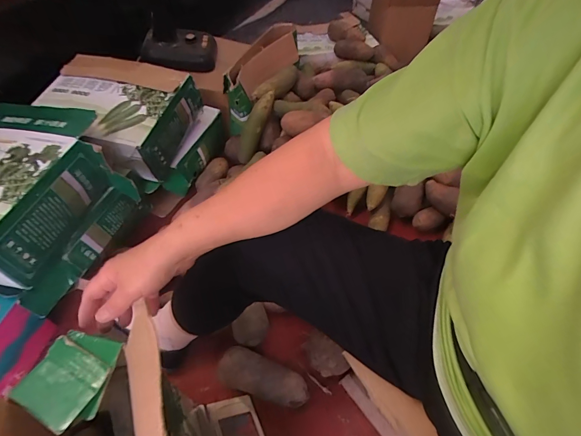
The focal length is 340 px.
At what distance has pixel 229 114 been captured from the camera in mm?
1058

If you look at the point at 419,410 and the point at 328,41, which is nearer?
the point at 419,410

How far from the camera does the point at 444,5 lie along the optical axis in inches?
61.77

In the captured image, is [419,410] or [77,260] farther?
[77,260]

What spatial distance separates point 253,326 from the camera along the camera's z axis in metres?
0.67

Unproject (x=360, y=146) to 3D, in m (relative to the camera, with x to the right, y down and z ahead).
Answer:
(0.063, -0.066, 0.306)

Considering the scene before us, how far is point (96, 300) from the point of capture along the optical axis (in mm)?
363

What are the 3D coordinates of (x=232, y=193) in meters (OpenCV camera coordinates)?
(-0.060, -0.026, 0.342)

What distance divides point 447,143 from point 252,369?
503 mm

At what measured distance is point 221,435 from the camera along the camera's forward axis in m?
0.54

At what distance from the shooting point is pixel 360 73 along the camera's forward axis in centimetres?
125.0

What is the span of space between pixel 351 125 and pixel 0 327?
692 millimetres

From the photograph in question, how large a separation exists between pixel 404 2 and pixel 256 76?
26.43 inches

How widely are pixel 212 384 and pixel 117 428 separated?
275mm

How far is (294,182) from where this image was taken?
13.52 inches

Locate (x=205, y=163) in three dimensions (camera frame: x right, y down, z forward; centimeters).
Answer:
(-25.7, -16.7, 100.6)

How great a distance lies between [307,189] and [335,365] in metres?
0.41

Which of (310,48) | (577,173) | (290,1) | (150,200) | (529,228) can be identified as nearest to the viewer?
(577,173)

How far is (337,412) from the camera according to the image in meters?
0.63

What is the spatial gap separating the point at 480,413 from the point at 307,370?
41.0 cm

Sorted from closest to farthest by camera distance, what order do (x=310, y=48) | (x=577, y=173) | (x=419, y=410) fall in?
(x=577, y=173), (x=419, y=410), (x=310, y=48)

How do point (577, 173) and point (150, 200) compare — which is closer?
point (577, 173)

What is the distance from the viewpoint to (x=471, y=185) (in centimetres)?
29.2
